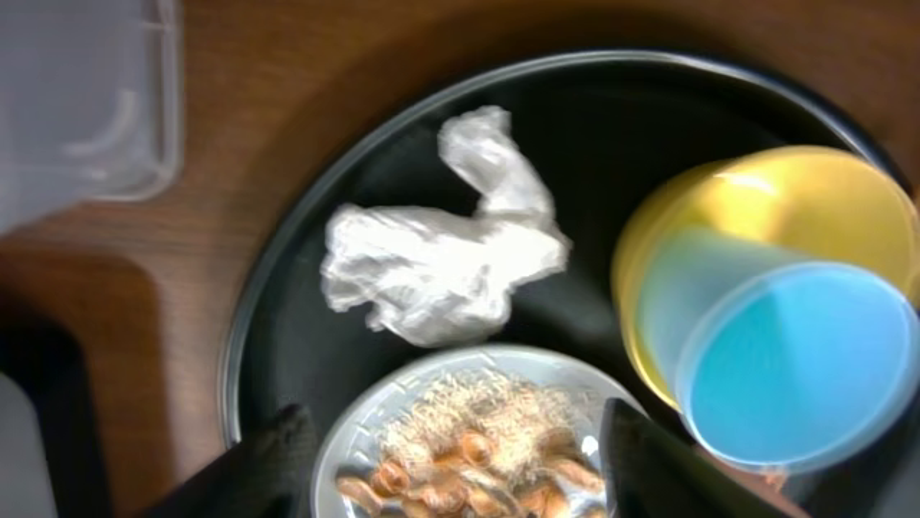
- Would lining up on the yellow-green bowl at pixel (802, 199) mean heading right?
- yes
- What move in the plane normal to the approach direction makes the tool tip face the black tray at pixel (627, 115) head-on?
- 7.6 cm right and 3.8 cm up, then it's aligned.
